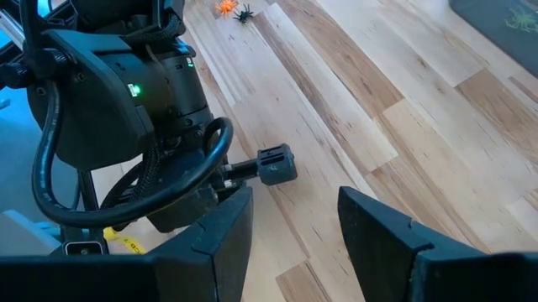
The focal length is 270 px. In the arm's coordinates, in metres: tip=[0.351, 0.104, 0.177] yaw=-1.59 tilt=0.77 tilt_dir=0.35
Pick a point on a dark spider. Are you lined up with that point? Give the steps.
Dark spider: at (245, 13)
Going straight down, the gripper lands at: (344, 228)
Offset right in the image ≈ -0.115 m
Offset up in the image ≈ 0.309 m
Image right, in the arm's axes = (cos(yaw), sin(yaw)) = (cos(-1.59), sin(-1.59)) = (-0.019, -1.000)
Image up, in the arm's axes = (-sin(yaw), cos(yaw)) = (1.000, -0.019)
Move = offset right * image right + offset up * image up = -0.115 * (-0.019, -1.000) + 0.309 * (1.000, -0.019) = (0.311, 0.109) m
Goal = tip + move = (0.351, 0.104) + (0.311, 0.109) = (0.662, 0.213) m
Distance to move = sqrt(0.311^2 + 0.109^2) = 0.330 m
Lined up (within 0.02 m)? 0.330 >= 0.02, so no
